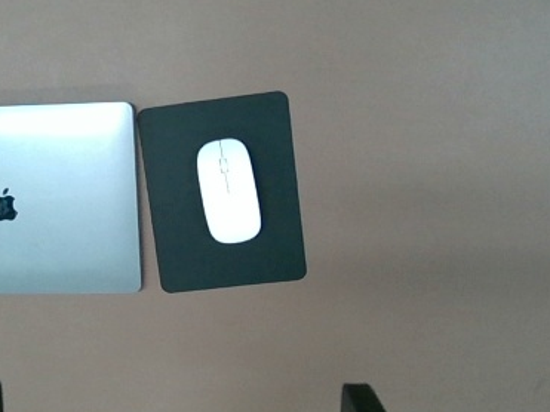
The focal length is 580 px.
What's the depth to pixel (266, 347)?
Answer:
66.1 cm
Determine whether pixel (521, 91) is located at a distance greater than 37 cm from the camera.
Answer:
yes
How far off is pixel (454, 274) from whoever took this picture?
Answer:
66.0 cm
